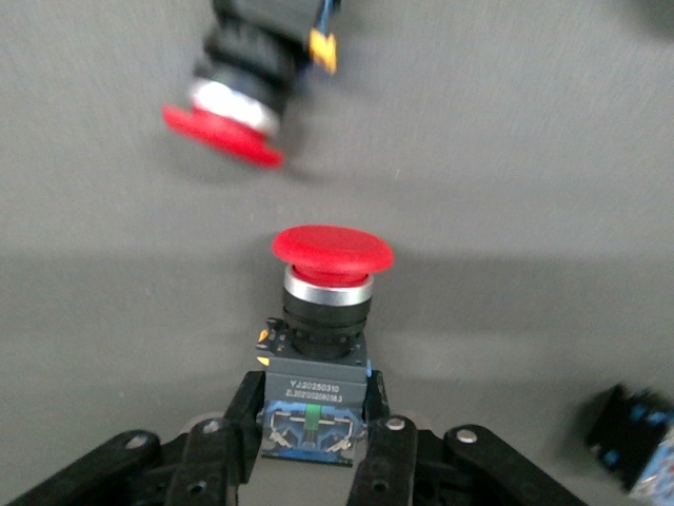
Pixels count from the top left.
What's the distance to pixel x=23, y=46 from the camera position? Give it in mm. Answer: Looks like 140 millimetres.
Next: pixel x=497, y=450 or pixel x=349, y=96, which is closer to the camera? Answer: Pixel x=497, y=450 is closest.
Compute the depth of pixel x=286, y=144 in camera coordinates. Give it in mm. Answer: About 149 millimetres from the camera.
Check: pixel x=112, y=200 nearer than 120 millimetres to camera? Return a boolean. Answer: false
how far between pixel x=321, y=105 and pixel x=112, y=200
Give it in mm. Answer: 86 millimetres
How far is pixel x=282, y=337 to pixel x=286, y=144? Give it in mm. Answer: Straight line: 70 millimetres.
